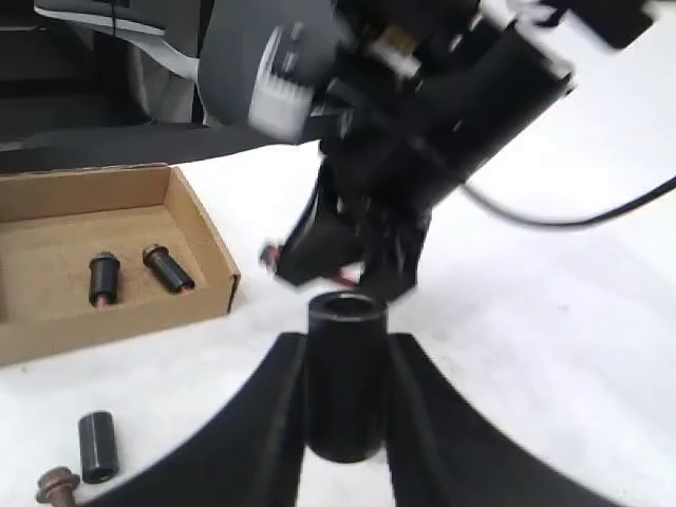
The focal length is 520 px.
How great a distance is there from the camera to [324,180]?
0.266 m

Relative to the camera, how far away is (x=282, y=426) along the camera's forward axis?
0.263ft

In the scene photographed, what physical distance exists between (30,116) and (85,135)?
934 millimetres

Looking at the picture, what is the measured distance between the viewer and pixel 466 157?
0.246 meters

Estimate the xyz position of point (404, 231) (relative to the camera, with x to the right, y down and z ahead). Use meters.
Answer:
(0.031, 0.000, 0.249)

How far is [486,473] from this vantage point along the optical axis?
0.066m

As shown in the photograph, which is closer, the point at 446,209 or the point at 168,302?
the point at 168,302

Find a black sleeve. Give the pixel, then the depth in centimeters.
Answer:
[346,375], 10.2 centimeters

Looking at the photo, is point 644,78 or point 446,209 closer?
point 446,209

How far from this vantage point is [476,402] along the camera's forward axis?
37.4cm

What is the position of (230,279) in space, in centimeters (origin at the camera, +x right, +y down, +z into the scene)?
(-7.5, 3.4, 36.3)

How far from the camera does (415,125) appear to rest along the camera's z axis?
0.239m

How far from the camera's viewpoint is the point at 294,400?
9.1cm

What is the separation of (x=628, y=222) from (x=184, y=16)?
3.686 feet

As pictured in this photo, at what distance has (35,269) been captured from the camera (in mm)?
379

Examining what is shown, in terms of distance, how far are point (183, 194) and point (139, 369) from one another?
158mm

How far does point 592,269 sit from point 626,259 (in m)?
0.064

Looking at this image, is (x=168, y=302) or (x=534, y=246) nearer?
(x=168, y=302)
